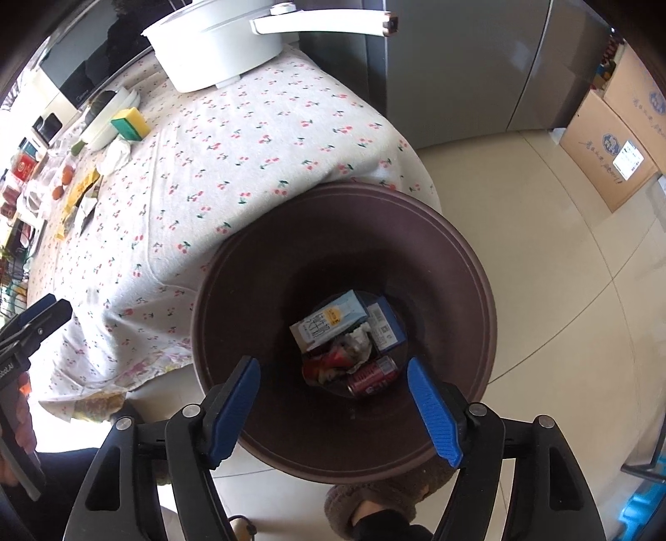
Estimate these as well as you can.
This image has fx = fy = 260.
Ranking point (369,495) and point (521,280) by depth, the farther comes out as point (521,280).
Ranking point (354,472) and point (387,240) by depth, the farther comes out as point (387,240).
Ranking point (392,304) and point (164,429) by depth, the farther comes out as point (392,304).
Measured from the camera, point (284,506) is forty centimetres away.
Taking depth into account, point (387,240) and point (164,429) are twenty-six centimetres apart.
